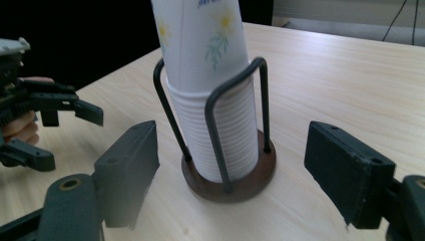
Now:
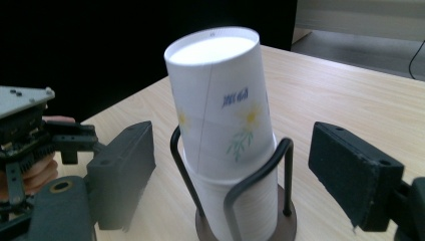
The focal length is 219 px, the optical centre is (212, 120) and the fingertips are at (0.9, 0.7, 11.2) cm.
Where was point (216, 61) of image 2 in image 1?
out of view
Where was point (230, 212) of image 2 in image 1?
[210, 117]
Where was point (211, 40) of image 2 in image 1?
out of view
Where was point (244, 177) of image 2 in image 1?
[221, 83]
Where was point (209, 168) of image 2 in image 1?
[190, 80]
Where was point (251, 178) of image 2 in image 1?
[227, 83]
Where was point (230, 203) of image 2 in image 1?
[210, 106]
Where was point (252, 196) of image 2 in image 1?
[230, 111]
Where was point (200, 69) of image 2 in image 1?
out of view
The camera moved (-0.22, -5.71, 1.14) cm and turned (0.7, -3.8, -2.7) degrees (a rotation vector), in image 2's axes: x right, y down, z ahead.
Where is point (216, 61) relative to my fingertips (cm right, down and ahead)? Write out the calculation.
In image 1: out of view, so can't triangulate
Depth by eye ≈ 10.2 cm
Right of the camera = (x - centre x) · depth / focal length = (216 - 212) · 10.2 / 219 = 0.2 cm
Down from the camera = (y - centre y) · depth / focal length = (61 - 120) · 10.2 / 219 = -2.7 cm
Offset = (right, down, depth) - fingertips = (0.2, -2.7, 10.2) - (0.9, 0.7, 11.2) = (-0.7, -3.4, -1.0) cm
If I closed now, would that point be between the fingertips? no
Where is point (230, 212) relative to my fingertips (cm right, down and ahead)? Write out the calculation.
In image 1: (210, 117)
Lens distortion: small
Without the rotation = (210, 117) rotated by (-0.7, 3.8, 2.7) degrees = (225, 120)
Parallax in y = 120 - 212 = -92 px
Pixels from centre = 120 - 120 = 0 px
Depth = (focal length · move down - pixels from centre · move ahead) / parallax = (219 · (-5.71) - 0 · 1.14) / (-92) = (-1250.49 - 0) / (-92) = -1250.49 / (-92) = 13.6 cm
Right of the camera = (x - centre x) · depth / focal length = (230 - 212) · 13.6 / 219 = 1.1 cm
Down from the camera = (y - centre y) · depth / focal length = (212 - 120) · 13.6 / 219 = 5.7 cm
Offset = (right, down, depth) - fingertips = (1.1, 5.7, 13.6) - (0.9, 0.7, 11.2) = (0.2, 5.0, 2.4) cm
If I closed now, would that point be between the fingertips? no
